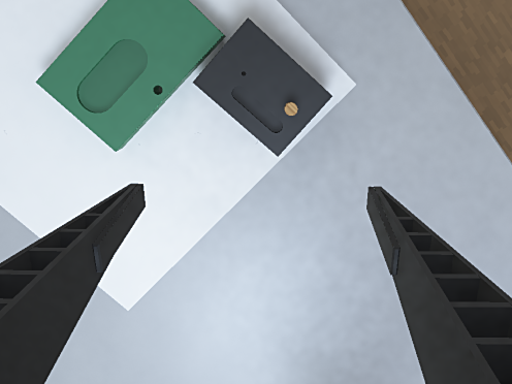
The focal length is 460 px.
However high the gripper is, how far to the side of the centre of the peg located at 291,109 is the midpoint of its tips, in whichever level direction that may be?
~3 centimetres
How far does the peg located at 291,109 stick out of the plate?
~1 centimetre
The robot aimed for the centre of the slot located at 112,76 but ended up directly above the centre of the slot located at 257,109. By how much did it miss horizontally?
~13 centimetres
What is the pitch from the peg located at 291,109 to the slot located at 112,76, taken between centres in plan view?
~16 centimetres
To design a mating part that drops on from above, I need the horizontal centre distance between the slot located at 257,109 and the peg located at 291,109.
~3 centimetres
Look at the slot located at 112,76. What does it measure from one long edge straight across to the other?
~3 centimetres
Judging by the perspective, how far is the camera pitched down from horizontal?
~75°
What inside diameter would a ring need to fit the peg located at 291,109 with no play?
~1 centimetre
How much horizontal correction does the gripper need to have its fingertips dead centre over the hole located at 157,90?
~10 centimetres
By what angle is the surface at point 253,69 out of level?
~0°
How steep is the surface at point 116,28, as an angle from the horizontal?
~0°
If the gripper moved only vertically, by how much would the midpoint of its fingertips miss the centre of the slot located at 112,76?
~14 centimetres
